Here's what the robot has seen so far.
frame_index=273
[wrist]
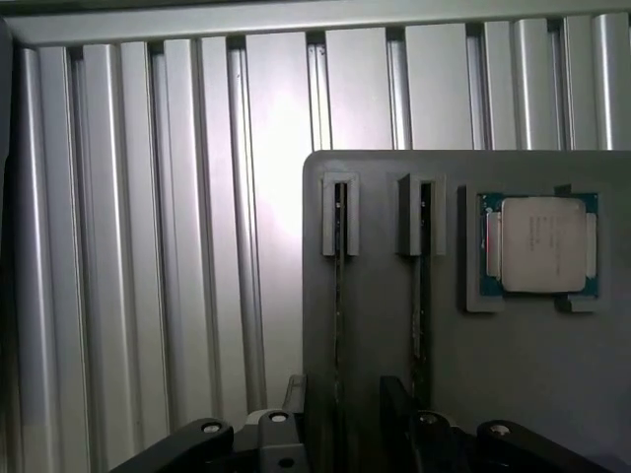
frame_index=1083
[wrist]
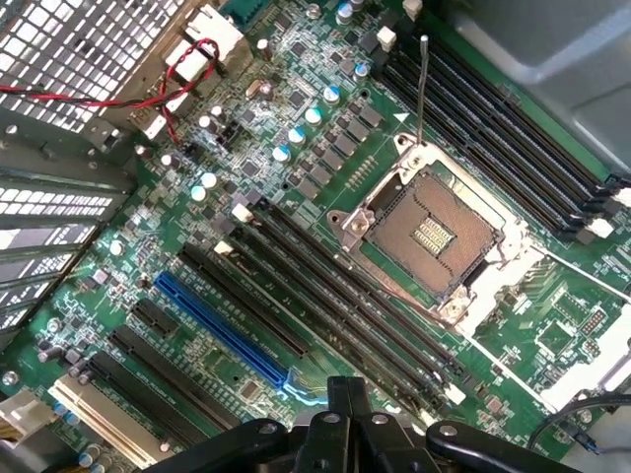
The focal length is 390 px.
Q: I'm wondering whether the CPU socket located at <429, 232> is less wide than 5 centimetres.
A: No
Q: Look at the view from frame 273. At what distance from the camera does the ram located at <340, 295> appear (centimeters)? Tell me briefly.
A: 17.9 centimetres.
